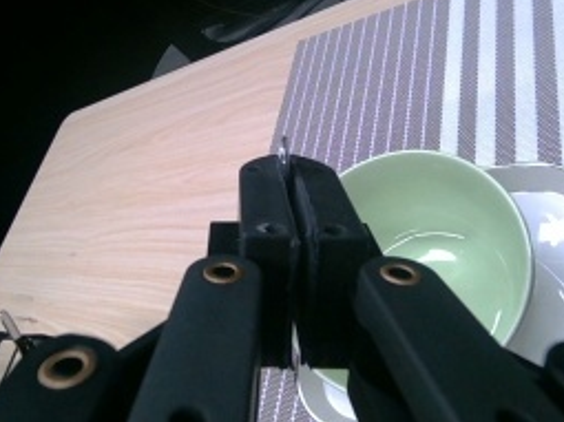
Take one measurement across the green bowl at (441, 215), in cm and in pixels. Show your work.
Physical span ≈ 10.0 cm
Edges: (367, 160), (531, 287)
Apparent span = √((531 − 367)² + (287 − 160)²) = 207 px
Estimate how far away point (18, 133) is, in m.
1.340
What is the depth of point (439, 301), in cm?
6.3
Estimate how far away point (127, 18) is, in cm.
170.1
